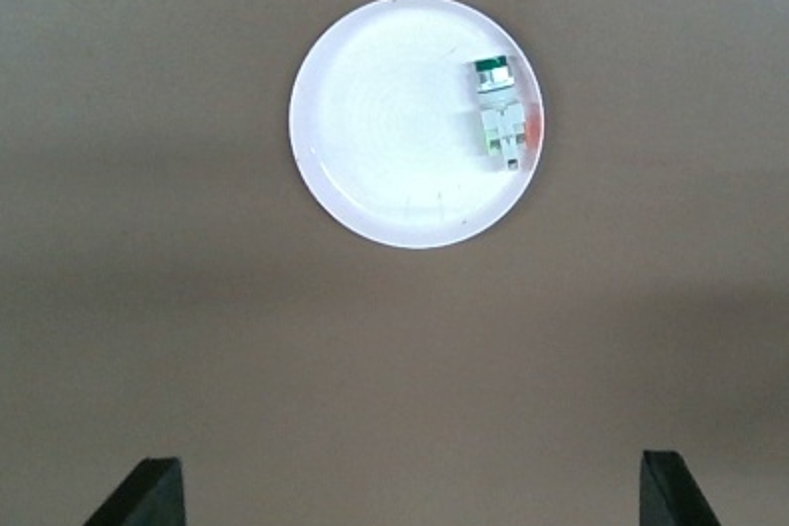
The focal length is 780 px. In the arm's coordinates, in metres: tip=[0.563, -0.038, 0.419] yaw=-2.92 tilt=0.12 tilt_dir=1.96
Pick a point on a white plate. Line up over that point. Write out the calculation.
White plate: at (383, 118)
Spot straight below the gripper: (441, 144)
Gap right in the image ≈ -0.042 m
Gap up in the image ≈ 0.021 m
Image right, in the arm's axes = (cos(yaw), sin(yaw)) = (cos(-2.92), sin(-2.92)) = (-0.976, -0.220)
Image up, in the arm's axes = (-sin(yaw), cos(yaw)) = (0.220, -0.976)
Move = gap right * image right + gap up * image up = -0.042 * (-0.976, -0.220) + 0.021 * (0.220, -0.976) = (0.046, -0.011) m
Goal = tip + move = (0.563, -0.038) + (0.046, -0.011) = (0.609, -0.049) m
Distance to move = sqrt(0.046^2 + (-0.011)^2) = 0.047 m
Lined up to begin with (within 0.02 m)? 0.047 >= 0.02, so no
